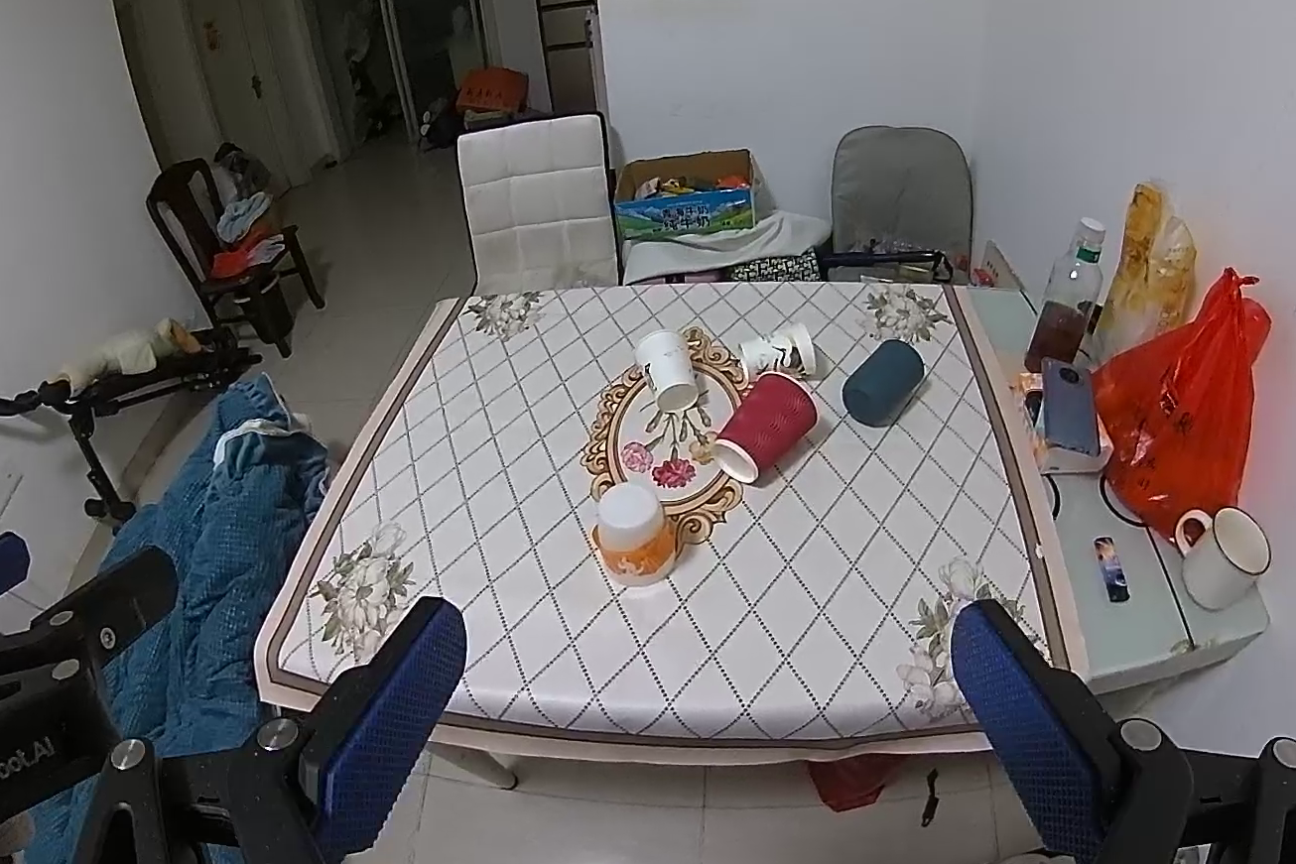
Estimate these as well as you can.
**Please say whether the white mug at pixel (1223, 556) appears left or right of the red ribbed cup at pixel (768, 425) in the photo.
A. right
B. left**
A. right

**Tell me whether the red plastic bag at pixel (1178, 403) is left or right of the orange-and-white cup at pixel (632, 534) in the image.
A. right
B. left**
A. right

**Consider the dark teal cup at pixel (882, 380). Is the white mug at pixel (1223, 556) to its right or its left in the image?
A. left
B. right**
B. right

**Is the red ribbed cup at pixel (768, 425) too wide for the jaws at an opening of 20 cm?
A. Yes
B. No**
B. No

**Which vertical direction in the image is the orange-and-white cup at pixel (632, 534) from the dark teal cup at pixel (882, 380)? Select up or down.
A. up
B. down**
B. down

**Along the camera's depth axis, is the white mug at pixel (1223, 556) closer or farther than the dark teal cup at pixel (882, 380)?
A. closer
B. farther**
A. closer

**To drag the white mug at pixel (1223, 556) across to the red ribbed cup at pixel (768, 425), does it go up or down in the image?
A. up
B. down**
A. up

